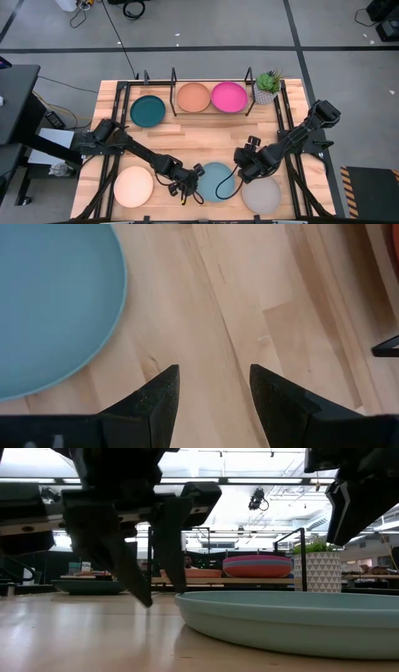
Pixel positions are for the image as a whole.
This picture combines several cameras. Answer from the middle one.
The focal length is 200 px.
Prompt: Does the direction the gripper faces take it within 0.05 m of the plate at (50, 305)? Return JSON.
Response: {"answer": false}

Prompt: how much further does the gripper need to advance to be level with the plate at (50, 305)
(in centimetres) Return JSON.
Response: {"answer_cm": 6.9}

